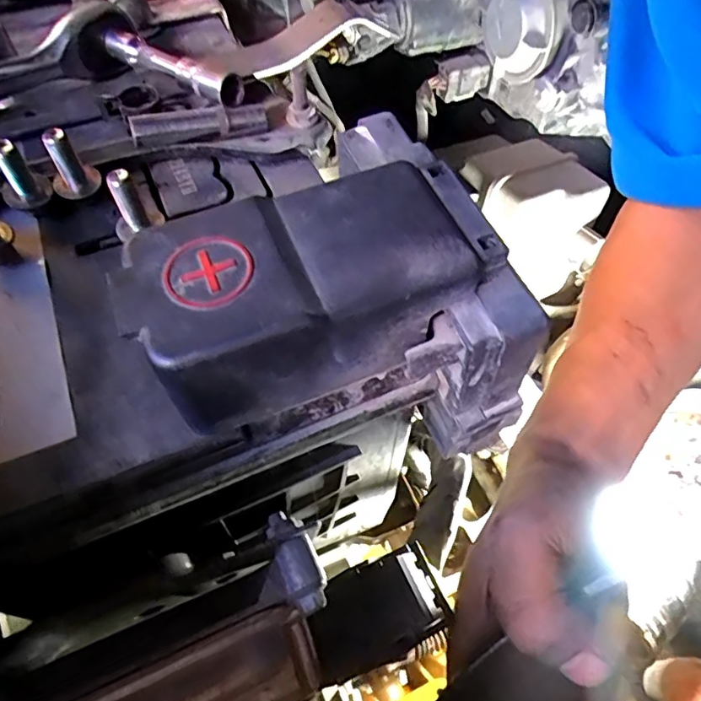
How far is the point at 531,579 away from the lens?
0.179 m

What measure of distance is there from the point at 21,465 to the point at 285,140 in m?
0.152

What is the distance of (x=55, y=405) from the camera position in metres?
0.150

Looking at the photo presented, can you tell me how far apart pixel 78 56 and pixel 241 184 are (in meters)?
0.096

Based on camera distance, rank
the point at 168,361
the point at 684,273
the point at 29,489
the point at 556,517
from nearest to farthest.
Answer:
the point at 168,361, the point at 29,489, the point at 556,517, the point at 684,273

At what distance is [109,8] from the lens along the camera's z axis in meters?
0.227

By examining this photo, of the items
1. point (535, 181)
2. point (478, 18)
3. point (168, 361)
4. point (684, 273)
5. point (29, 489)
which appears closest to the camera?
point (168, 361)

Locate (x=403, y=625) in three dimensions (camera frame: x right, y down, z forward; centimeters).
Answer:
(1.9, 9.9, 18.9)

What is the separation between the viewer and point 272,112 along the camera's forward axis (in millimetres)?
222

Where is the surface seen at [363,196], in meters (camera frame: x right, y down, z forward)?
(0.004, -0.042, 0.143)

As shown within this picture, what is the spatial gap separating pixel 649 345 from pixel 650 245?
6.1 cm

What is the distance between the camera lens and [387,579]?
0.197 m

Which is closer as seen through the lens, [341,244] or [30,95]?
[341,244]

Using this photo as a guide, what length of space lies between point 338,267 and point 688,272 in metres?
0.253

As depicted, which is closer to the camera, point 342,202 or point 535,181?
point 342,202

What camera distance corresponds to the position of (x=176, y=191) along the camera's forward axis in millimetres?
202

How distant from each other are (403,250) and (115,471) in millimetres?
96

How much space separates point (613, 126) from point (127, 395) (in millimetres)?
303

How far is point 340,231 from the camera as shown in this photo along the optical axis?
0.137m

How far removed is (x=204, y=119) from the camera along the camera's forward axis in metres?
0.204

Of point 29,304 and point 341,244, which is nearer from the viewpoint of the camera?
point 341,244

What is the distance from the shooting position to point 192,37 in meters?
0.257

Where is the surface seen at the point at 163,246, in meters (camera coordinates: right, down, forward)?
(-0.047, -0.026, 0.132)
